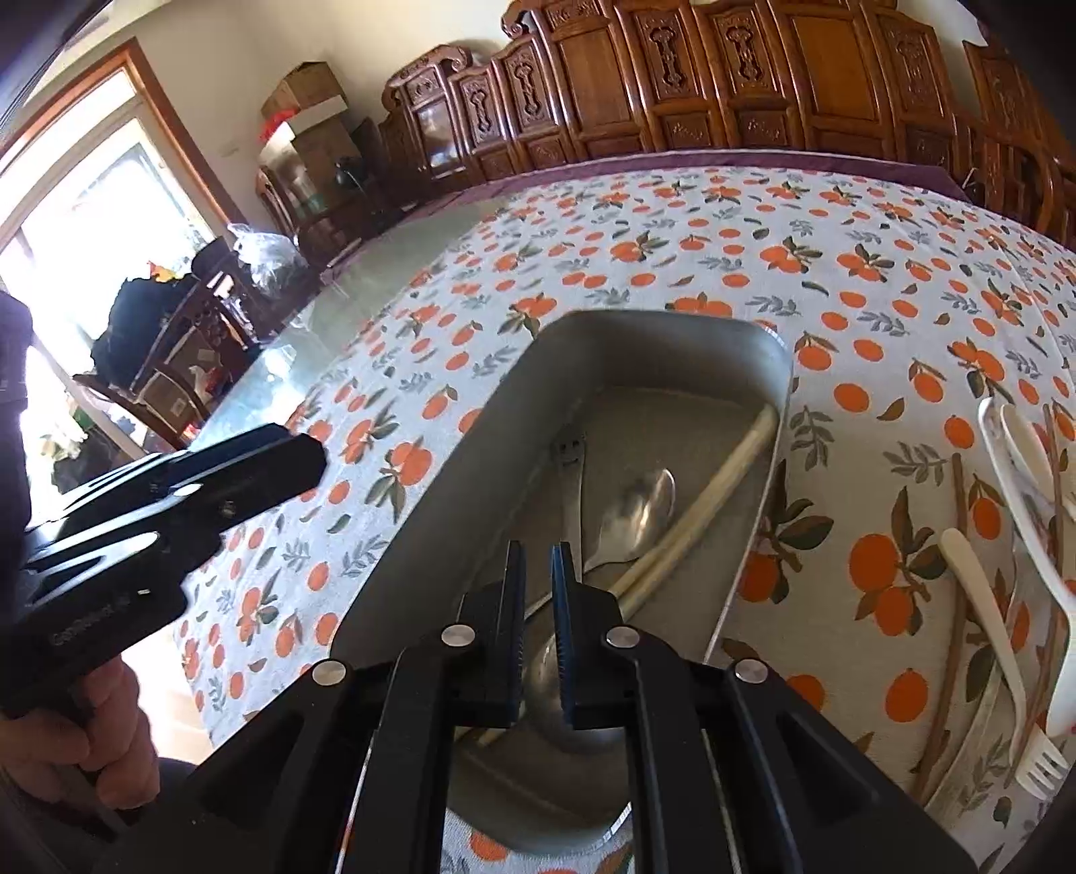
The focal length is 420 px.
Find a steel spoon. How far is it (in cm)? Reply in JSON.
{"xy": [639, 511], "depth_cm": 17.1}
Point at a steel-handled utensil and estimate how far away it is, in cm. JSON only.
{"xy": [571, 472], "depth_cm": 21.1}
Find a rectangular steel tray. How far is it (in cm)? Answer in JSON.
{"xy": [766, 348], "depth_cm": 15.3}
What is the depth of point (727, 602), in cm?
13.1
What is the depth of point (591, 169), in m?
0.950
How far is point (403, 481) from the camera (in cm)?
25.8
